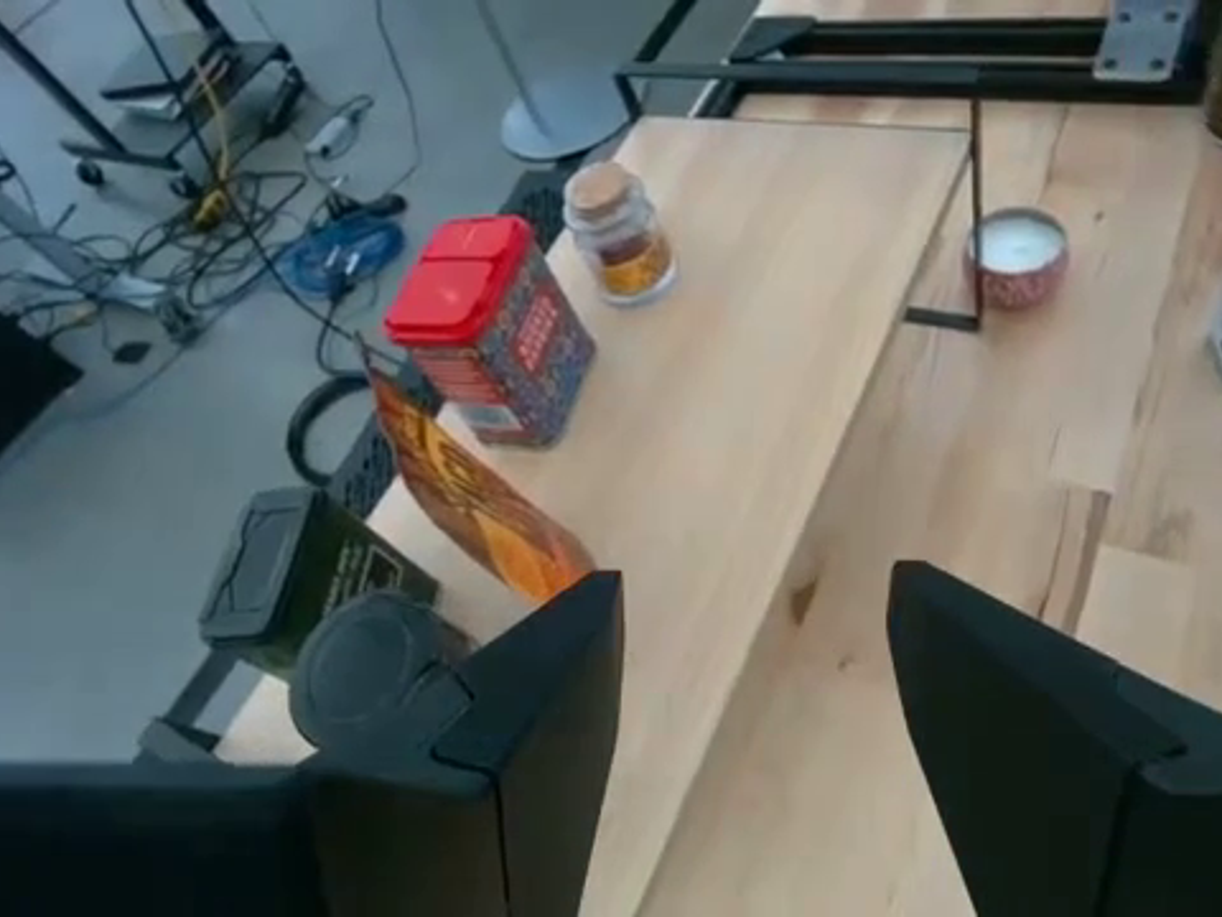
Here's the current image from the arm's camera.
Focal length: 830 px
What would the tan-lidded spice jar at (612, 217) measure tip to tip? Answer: About 0.066 m.
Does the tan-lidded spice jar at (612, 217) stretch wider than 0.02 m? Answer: Yes.
